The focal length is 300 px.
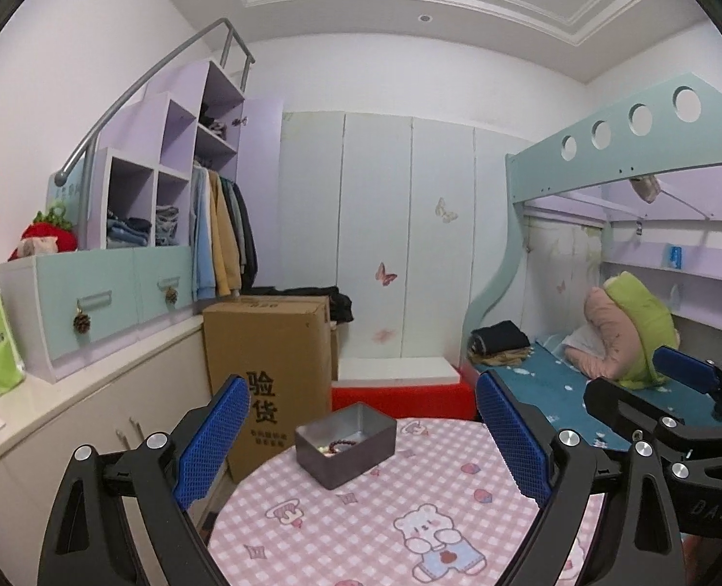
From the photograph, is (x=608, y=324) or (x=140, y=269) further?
(x=608, y=324)

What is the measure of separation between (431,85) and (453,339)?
5.363 feet

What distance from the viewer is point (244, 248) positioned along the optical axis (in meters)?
1.412

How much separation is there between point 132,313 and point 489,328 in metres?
1.701

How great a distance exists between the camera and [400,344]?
1.769m

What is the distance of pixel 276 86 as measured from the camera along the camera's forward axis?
1.517 metres

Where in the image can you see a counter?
[97, 382]

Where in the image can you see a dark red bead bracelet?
[342, 446]

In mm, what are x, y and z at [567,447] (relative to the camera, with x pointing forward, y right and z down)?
(61, 58, 43)

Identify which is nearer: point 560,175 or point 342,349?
point 560,175

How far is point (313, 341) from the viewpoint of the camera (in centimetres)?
99.6

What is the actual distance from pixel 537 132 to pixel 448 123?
688 mm

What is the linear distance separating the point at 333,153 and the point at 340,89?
0.455 meters

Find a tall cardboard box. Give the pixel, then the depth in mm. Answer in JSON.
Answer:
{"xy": [268, 363], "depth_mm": 1009}

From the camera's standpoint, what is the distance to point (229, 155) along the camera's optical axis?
4.843 ft

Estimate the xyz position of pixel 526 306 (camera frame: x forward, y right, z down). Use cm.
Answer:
(175.1, 108.3, 8.2)

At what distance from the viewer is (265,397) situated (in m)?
1.033

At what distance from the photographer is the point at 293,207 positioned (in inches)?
64.33

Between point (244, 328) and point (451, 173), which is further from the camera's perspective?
point (451, 173)

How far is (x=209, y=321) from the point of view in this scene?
986mm

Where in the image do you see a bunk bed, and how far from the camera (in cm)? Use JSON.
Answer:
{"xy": [580, 381], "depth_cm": 119.7}

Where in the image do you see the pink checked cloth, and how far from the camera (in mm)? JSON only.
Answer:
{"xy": [365, 533], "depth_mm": 285}
